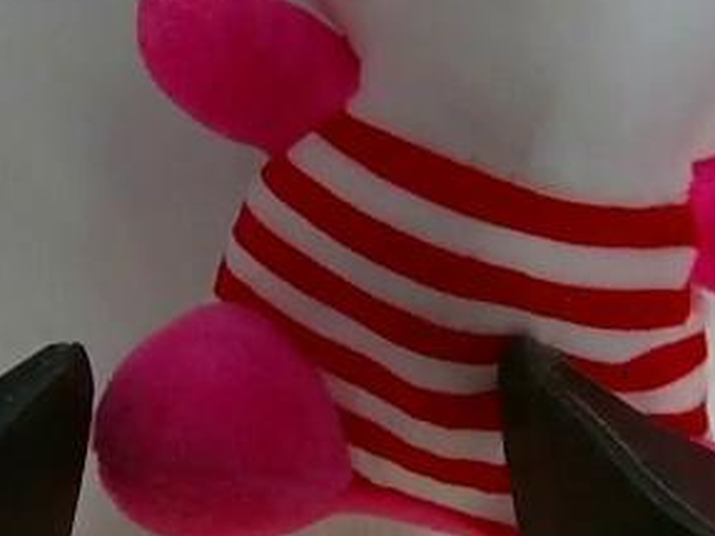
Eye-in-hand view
Q1. Please report the distance between the lens and pixel <387, 118>.
A. 2.5 inches
B. 5.4 inches
A1. B

Q2. Say whether pixel <240, 325> sits closer to the lens than pixel <165, 173> does.
A. No
B. Yes
A2. B

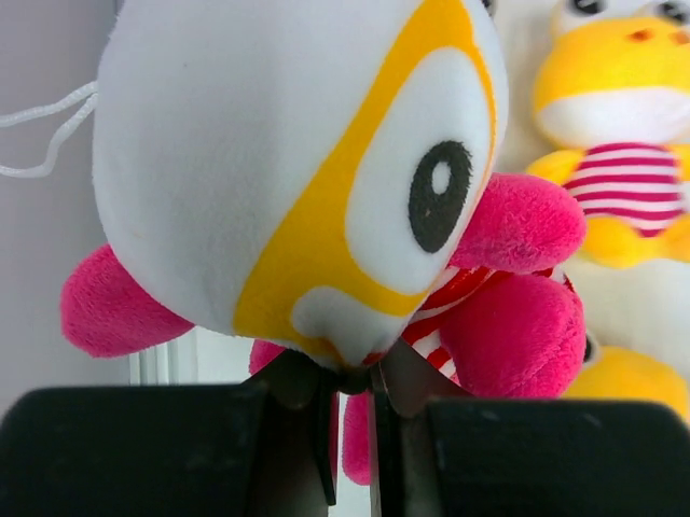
Q3. Please report the distance between the lens and pixel <428, 211>.
A. 1.4 inches
B. 0.7 inches
C. 3.0 inches
D. 6.4 inches
A3. C

Q4. Say whether pixel <466, 280> sits closer to the lens than pixel <594, 351> does.
A. Yes
B. No
A4. A

